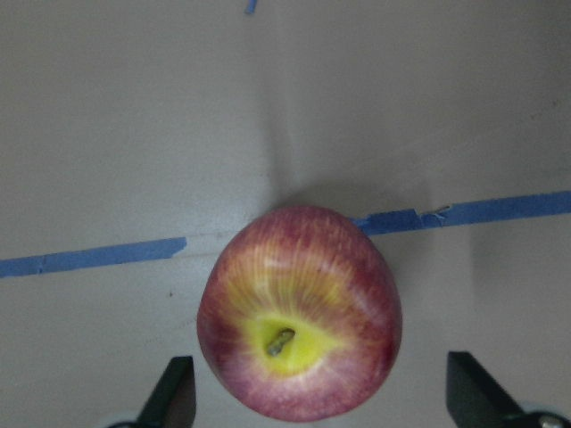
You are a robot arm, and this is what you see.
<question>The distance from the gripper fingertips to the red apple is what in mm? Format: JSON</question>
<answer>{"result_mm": 39}</answer>
